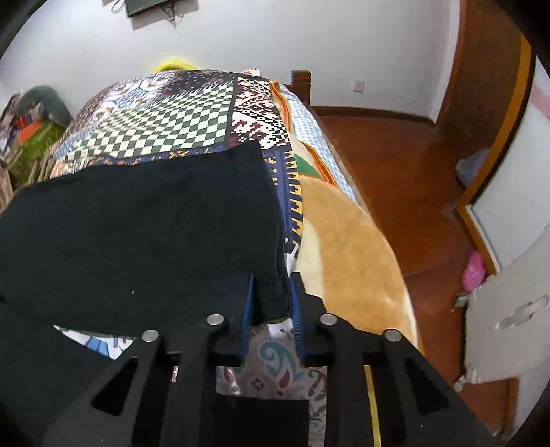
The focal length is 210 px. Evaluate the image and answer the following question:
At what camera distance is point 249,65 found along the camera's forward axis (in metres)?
1.03

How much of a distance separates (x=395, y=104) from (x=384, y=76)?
28.7cm

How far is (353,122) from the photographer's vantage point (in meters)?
1.29

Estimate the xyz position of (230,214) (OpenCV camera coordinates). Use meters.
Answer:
(-0.029, -0.010, 0.154)

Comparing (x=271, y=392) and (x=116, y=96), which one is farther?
(x=116, y=96)

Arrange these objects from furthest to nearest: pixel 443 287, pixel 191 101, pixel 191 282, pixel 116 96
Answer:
pixel 443 287 → pixel 116 96 → pixel 191 101 → pixel 191 282

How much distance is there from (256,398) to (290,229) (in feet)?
0.37

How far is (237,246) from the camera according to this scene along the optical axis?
138 mm

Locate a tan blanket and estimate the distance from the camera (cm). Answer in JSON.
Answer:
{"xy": [344, 248], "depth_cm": 15.3}

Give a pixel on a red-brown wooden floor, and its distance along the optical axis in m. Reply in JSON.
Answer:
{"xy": [406, 165], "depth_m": 1.044}

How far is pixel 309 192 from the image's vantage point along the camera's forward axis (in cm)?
16.9

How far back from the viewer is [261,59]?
100.2 centimetres

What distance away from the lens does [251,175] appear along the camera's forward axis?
17.6cm

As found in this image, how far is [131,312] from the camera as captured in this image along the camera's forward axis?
4.35 inches

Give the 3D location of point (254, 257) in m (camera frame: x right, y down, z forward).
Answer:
(-0.009, 0.017, 0.131)

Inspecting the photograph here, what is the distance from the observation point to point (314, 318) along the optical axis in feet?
0.26

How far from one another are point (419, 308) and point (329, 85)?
1.43 metres

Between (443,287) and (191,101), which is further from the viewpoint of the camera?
(443,287)

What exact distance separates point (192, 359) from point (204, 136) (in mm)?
259
